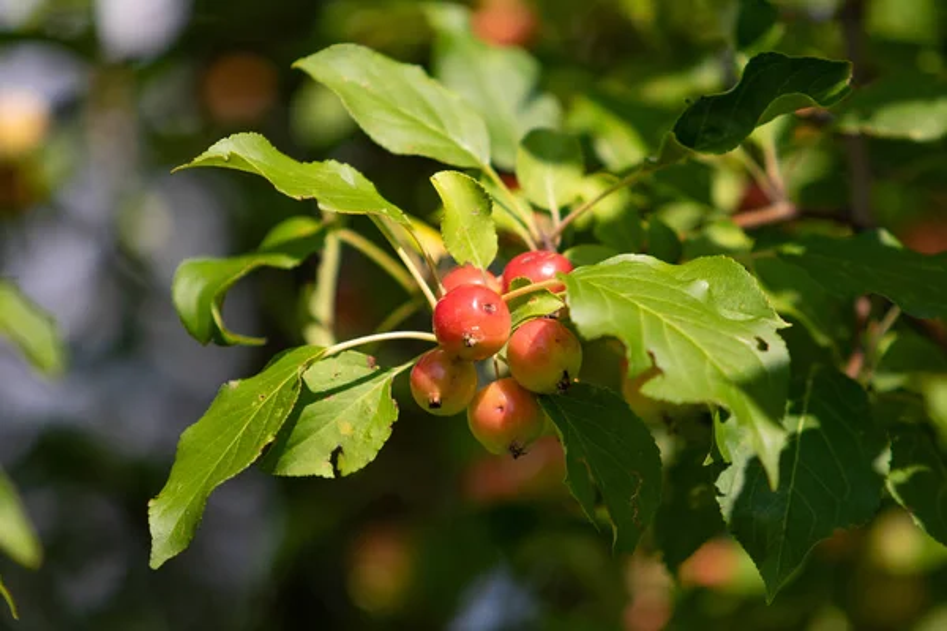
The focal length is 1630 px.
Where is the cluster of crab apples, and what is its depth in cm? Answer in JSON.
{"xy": [488, 338], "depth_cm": 39.5}
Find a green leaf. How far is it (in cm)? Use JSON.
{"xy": [693, 336], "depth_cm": 37.7}
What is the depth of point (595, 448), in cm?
41.3
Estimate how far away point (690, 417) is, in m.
0.479
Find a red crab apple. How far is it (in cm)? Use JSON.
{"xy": [505, 417], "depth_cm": 41.1}
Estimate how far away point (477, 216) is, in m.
0.432
